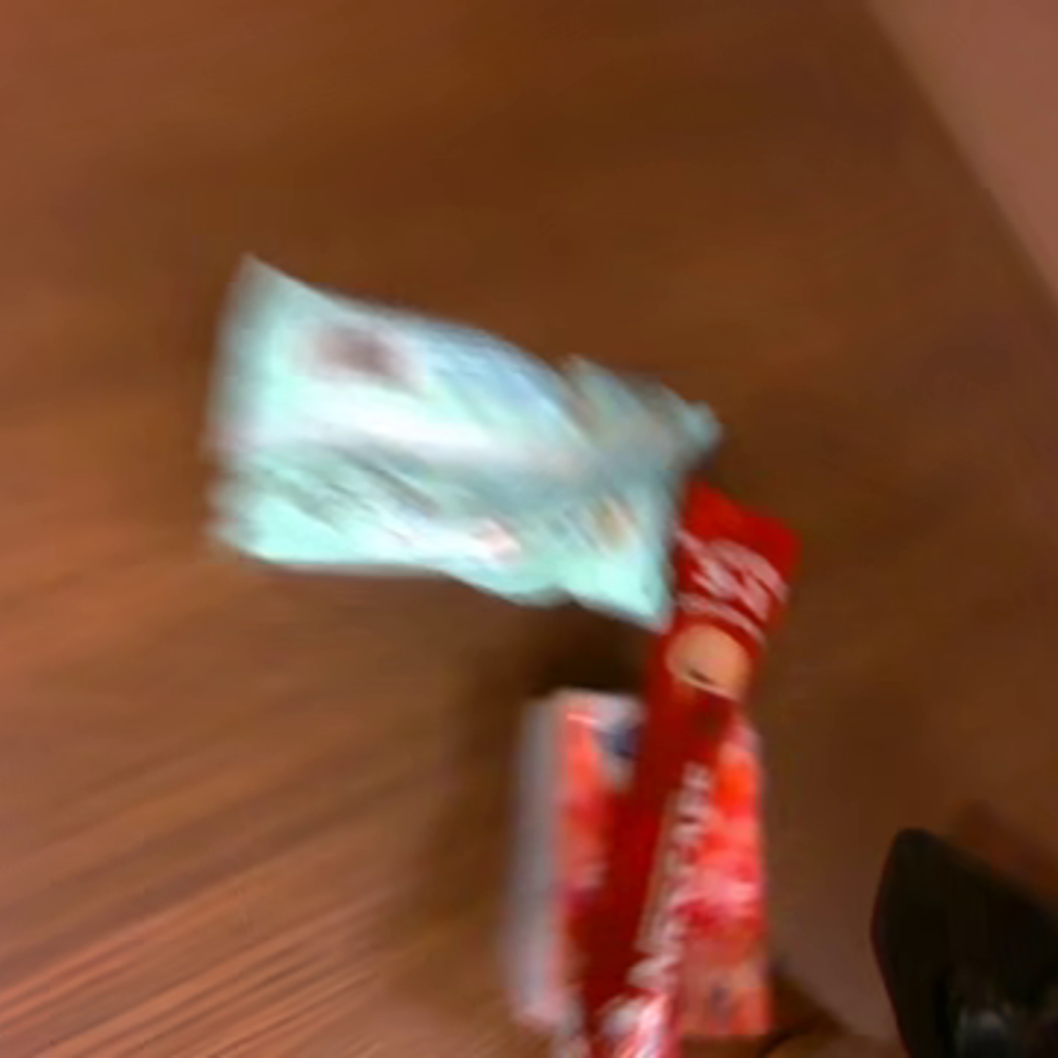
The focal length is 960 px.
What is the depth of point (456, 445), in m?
0.223
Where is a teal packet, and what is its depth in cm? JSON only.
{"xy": [421, 454], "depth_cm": 21.9}
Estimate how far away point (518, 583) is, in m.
0.233
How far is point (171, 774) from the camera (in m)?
0.220
